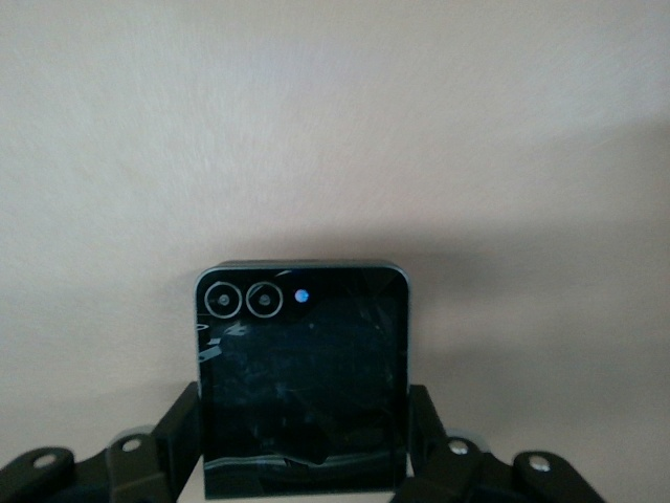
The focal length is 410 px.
<question>Camera-to-spot at pixel (309, 110) range? Give it in centimeters. Round it. Tell me briefly.</question>
<answer>Around 16 cm.</answer>
<question>Given the spot at pixel (223, 425) and the spot at pixel (103, 413), return the one closer to the camera. Tell me briefly.</question>
<answer>That's the spot at pixel (223, 425).</answer>
<question>Kindly provide the distance between the spot at pixel (506, 405) and the spot at pixel (223, 425). Give it in centimeters. Round it. Tell me briefly.</question>
<answer>Around 12 cm.</answer>
<question>Tell me how far into the scene the spot at pixel (506, 405) sits, measured from the camera. Give it in centimeters. Round it. Tell me briefly.</question>
<answer>Close to 18 cm.</answer>
<question>From where this photo was taken, how far away is the spot at pixel (237, 205)? Give it in centimeters. Round it. Tell me briefly.</question>
<answer>Estimated at 16 cm.</answer>
<question>I'd like to know the distance between the spot at pixel (103, 413) and the spot at pixel (309, 110). Give it in centimeters. Round it. Tell me briefly.</question>
<answer>Best guess: 15 cm.</answer>
<question>What depth does the camera see the spot at pixel (430, 310) at? Give it in centimeters. Round it. Tell me briefly.</question>
<answer>Looks like 17 cm.</answer>
